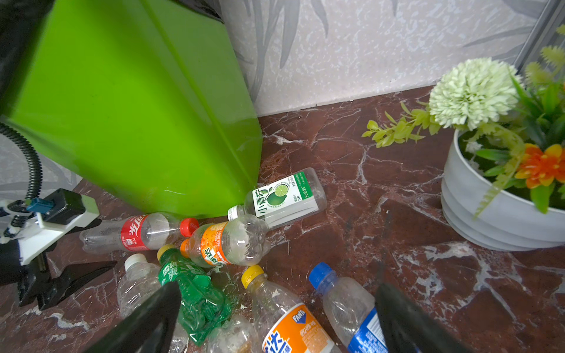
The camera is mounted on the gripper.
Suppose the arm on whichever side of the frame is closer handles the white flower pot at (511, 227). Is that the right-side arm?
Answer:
yes
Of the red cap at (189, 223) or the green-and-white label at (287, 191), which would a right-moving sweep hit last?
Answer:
the green-and-white label
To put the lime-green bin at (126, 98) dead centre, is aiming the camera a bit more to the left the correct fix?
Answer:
yes
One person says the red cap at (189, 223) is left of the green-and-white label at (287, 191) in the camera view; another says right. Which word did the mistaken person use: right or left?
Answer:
right
